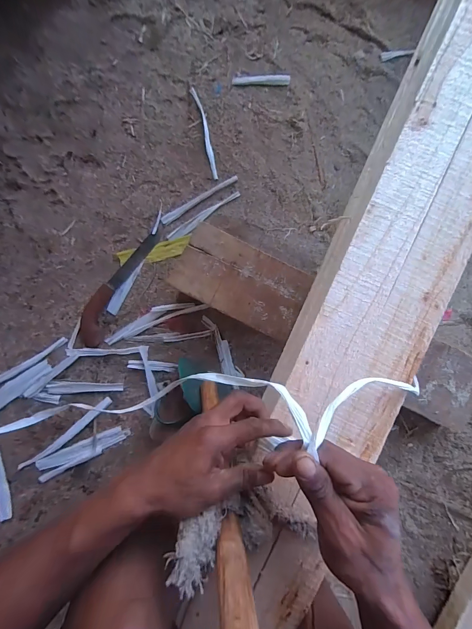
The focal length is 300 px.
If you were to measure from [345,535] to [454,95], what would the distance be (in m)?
0.450

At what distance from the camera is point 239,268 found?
497 mm

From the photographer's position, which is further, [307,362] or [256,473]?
[307,362]

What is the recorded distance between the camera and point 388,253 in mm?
329

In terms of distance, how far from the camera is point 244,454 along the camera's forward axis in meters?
0.344

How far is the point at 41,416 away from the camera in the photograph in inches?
20.53

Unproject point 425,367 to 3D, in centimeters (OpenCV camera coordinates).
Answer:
(31.1, 8.7, 48.5)

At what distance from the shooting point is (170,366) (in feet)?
1.974

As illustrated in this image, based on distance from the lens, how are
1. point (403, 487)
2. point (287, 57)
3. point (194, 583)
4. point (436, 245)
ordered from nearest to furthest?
1. point (194, 583)
2. point (436, 245)
3. point (403, 487)
4. point (287, 57)

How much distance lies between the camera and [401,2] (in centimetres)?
57.9

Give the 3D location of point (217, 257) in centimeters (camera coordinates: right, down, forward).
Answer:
(-3.1, -9.6, 49.8)

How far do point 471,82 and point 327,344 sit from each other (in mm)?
334

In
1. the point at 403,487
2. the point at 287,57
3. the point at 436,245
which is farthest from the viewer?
the point at 287,57

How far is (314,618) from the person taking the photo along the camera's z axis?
0.318m

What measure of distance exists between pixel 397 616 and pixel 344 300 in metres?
0.258

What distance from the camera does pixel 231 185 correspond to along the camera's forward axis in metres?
0.596

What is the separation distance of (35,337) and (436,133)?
0.724m

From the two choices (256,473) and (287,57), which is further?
(287,57)

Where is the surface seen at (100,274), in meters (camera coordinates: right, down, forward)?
(-0.276, -0.082, 0.602)

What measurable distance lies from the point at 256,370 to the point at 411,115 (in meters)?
0.451

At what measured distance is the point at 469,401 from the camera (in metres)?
0.479

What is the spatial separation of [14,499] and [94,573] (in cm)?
44.3

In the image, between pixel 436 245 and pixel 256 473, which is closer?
pixel 256 473
